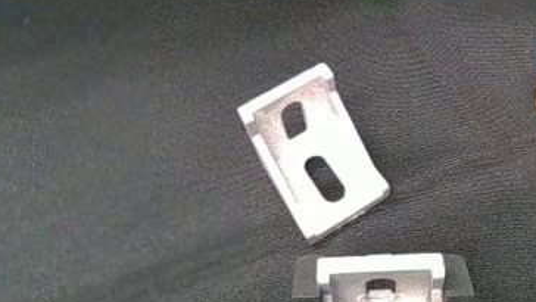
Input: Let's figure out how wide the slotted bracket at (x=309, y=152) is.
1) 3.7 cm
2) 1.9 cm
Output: 1) 3.7 cm
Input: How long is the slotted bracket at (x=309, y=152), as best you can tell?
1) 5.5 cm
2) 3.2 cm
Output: 1) 5.5 cm
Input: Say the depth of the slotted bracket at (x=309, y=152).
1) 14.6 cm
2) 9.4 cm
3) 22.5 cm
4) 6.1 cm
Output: 3) 22.5 cm
